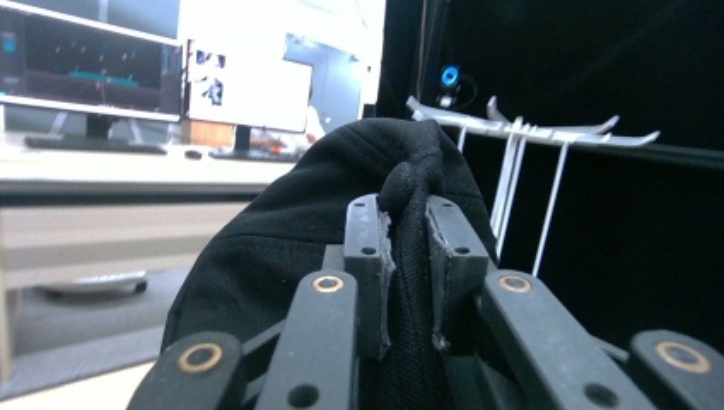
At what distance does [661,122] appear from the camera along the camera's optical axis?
1.011 m

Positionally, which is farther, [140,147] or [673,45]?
[140,147]

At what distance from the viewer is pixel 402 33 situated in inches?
61.59

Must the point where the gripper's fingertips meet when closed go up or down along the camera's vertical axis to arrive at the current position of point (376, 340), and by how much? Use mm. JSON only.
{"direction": "down", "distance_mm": 24}

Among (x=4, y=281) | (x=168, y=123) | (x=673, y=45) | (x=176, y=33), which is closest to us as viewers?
(x=673, y=45)

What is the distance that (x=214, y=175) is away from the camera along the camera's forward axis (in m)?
1.431

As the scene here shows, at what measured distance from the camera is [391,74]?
1.595 meters

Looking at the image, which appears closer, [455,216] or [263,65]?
[455,216]

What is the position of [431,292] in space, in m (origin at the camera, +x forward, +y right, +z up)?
(0.094, 0.017, -0.022)

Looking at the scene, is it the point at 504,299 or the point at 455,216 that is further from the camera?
the point at 455,216

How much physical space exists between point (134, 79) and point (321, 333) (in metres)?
1.939

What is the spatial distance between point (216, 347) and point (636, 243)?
1267 millimetres

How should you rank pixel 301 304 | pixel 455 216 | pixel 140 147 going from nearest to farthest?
pixel 301 304, pixel 455 216, pixel 140 147

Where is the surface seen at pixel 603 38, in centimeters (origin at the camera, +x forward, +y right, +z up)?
(112.1, 73.6, 50.9)

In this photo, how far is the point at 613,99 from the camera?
1.099 meters

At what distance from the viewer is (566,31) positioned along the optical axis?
1.202m

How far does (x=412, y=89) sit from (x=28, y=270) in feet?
5.132

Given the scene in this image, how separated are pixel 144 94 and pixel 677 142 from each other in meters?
1.972

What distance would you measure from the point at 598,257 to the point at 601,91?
0.506 m

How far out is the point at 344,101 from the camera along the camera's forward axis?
3.471m

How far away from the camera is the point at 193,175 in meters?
1.383

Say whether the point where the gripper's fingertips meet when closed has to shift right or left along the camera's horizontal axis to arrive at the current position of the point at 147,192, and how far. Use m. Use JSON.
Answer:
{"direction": "left", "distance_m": 0.744}

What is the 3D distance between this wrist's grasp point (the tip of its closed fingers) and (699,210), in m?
1.188

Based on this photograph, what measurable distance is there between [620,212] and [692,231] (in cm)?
16.4

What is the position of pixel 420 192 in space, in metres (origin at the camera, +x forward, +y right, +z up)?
(0.120, 0.019, 0.004)

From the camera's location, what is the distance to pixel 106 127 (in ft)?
5.510

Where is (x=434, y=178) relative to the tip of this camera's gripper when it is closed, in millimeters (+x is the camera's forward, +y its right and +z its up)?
(16, 16, 17)
